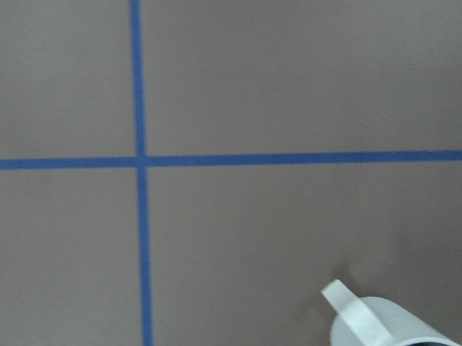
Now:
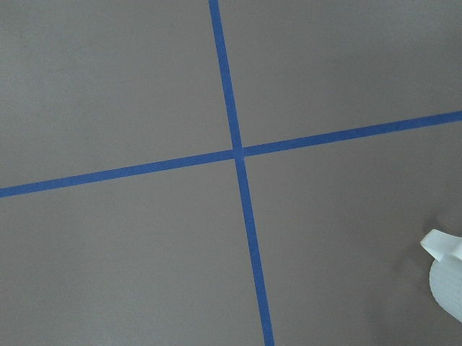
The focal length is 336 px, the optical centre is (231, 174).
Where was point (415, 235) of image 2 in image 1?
[322, 281]
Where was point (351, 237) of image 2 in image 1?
[249, 273]
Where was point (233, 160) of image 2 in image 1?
[134, 168]
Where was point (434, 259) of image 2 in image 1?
[337, 313]
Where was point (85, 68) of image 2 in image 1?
out of view
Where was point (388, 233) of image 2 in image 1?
[290, 274]
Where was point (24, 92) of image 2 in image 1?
out of view
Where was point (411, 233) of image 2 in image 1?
[316, 279]
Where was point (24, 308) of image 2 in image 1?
out of view
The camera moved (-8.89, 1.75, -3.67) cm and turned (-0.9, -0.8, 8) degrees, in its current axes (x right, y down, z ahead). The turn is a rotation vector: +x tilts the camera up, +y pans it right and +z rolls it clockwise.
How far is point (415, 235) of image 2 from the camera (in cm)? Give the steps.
Match in image 1: (322, 281)
Lens distortion: small
Without the rotation = (322, 281) rotated by (0.9, 0.8, -8) degrees = (340, 262)
Shift in x = 340 - 415 = -75 px
Pixels from centre = 340 - 231 = 109 px
Depth = (focal length × move right - pixels from centre × move ahead) / shift = (336 × (-8.89) - 109 × (-3.67)) / (-75) = (-2987.04 - (-400.03)) / (-75) = -2587.01 / (-75) = 34.5 cm
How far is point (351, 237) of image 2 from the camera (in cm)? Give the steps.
Match in image 1: (249, 273)
Lens distortion: small
Without the rotation = (249, 273) rotated by (0.9, 0.8, -8) degrees = (267, 264)
Shift in x = 267 - 351 = -84 px
Pixels from centre = 267 - 231 = 36 px
Depth = (focal length × move right - pixels from centre × move ahead) / shift = (336 × (-8.89) - 36 × (-3.67)) / (-84) = (-2987.04 - (-132.12)) / (-84) = -2854.92 / (-84) = 34.0 cm
